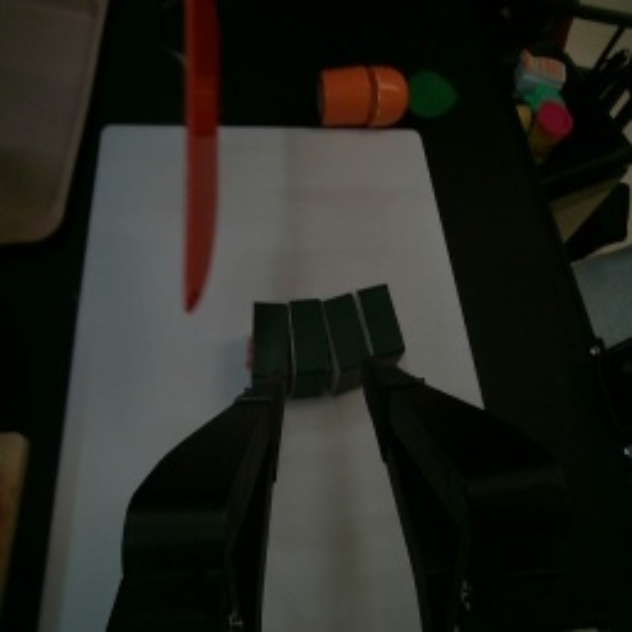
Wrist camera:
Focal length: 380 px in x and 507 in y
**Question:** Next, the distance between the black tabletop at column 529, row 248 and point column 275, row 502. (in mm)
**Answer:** 252 mm

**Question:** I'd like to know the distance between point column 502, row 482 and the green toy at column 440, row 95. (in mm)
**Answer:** 349 mm

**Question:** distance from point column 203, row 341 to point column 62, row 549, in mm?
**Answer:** 112 mm

